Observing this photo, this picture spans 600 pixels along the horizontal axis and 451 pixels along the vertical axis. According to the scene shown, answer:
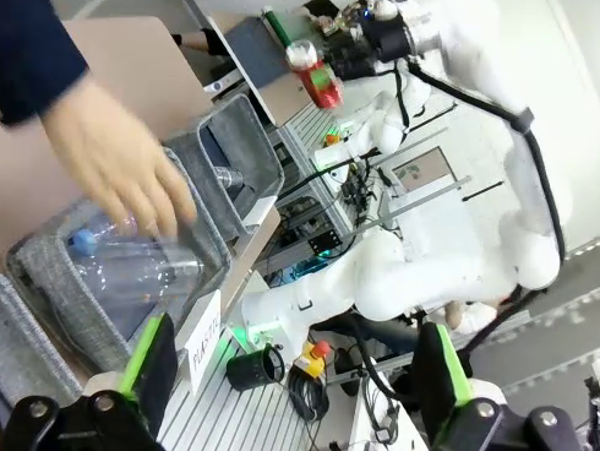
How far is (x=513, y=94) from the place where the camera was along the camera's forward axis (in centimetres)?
62.5

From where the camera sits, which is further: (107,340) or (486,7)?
(486,7)

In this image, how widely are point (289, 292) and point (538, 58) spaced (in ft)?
9.536

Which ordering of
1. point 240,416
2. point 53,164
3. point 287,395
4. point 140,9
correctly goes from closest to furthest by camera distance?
point 53,164 < point 240,416 < point 287,395 < point 140,9

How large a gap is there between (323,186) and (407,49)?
4.326ft

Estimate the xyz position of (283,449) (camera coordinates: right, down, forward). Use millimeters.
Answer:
(-32, 531, 966)

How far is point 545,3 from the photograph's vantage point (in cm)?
261.8

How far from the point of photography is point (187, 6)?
3.249 metres

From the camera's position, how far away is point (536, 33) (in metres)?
2.742

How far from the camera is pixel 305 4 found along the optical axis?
9.234ft

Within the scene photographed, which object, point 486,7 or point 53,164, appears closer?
point 53,164

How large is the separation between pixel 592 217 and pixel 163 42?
363.4cm

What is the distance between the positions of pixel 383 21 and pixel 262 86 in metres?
1.229

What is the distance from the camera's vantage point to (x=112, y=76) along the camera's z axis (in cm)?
73.6

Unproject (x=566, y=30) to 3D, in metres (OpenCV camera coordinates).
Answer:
(2.009, -1.432, 2.671)

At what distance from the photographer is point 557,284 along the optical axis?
326.3 centimetres

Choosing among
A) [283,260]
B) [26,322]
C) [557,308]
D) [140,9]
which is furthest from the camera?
[557,308]

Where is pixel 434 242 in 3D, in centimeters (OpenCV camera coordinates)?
(63.5, 7.8, 204.1)

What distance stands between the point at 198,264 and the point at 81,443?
2.042ft

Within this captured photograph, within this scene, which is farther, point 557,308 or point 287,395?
point 557,308

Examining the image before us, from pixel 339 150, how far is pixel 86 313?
5.670 feet

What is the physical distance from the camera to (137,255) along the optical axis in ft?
2.060

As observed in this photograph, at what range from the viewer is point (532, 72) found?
2.882m
